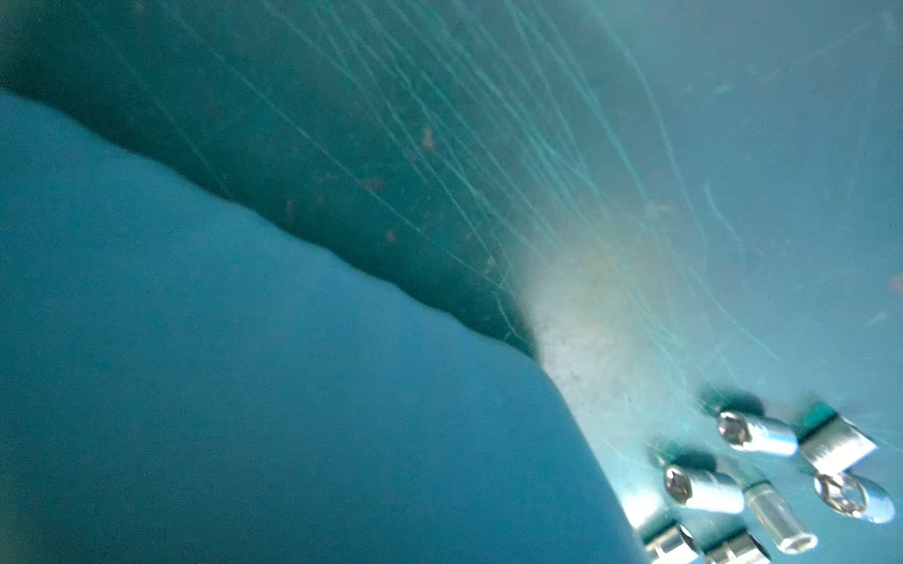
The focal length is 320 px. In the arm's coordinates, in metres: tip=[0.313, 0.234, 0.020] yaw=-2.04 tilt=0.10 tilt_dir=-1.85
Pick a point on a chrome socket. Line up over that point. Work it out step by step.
Chrome socket: at (791, 535)
Where the gripper would land: (460, 418)
Gap right in the picture ≈ 0.132 m
Gap up in the picture ≈ -0.057 m
Picture right, in the arm's axes = (cos(yaw), sin(yaw)) = (cos(-2.04), sin(-2.04)) = (-0.452, -0.892)
Picture up, in the arm's axes = (-sin(yaw), cos(yaw)) = (0.892, -0.452)
Move = gap right × picture right + gap up × picture up = 0.132 × (-0.452, -0.892) + (-0.057) × (0.892, -0.452) = (-0.111, -0.092) m
New position = tip + move = (0.313, 0.234) + (-0.111, -0.092) = (0.202, 0.142) m
Distance to move = √((-0.111)² + (-0.092)²) = 0.144 m
Lined up before moving (within 0.02 m)? 0.144 ≥ 0.02, so no
